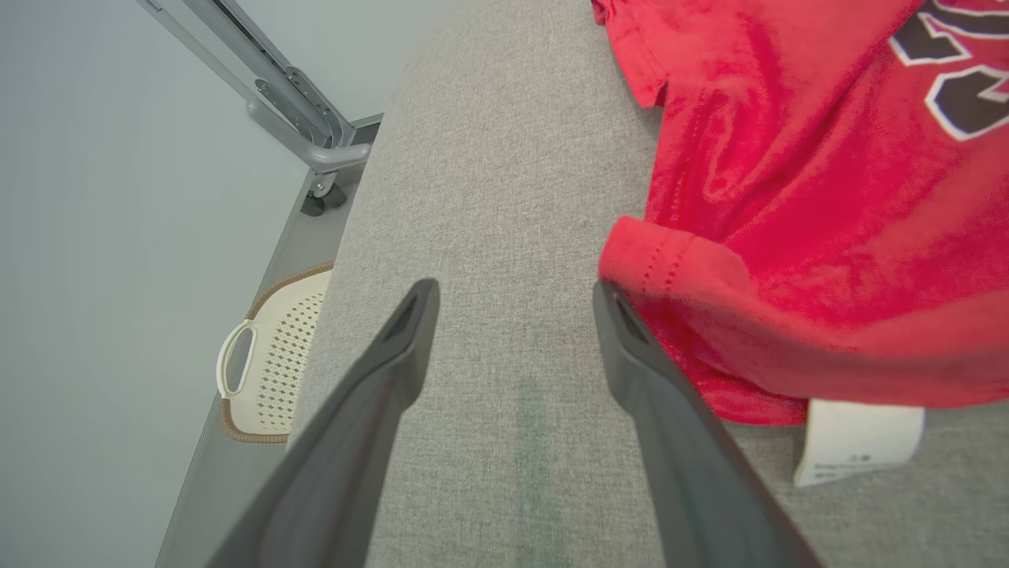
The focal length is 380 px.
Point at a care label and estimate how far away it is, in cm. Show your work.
Pixel: (863, 436)
Edge pixels: (805, 442), (914, 451)
Apparent size = √((914 − 805)² + (451 − 442)²) = 109 px
Actual size ≈ 3.1 cm
Distance = focal length × actual size ÷ apparent size = 380 × 3.1 ÷ 109 = 10.8 cm
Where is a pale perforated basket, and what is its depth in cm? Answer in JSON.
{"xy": [257, 405], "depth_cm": 53.7}
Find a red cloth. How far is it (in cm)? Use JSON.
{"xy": [807, 267], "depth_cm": 12.9}
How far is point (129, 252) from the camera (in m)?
0.538
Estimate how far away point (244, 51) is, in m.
0.735
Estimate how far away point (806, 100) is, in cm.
13.5
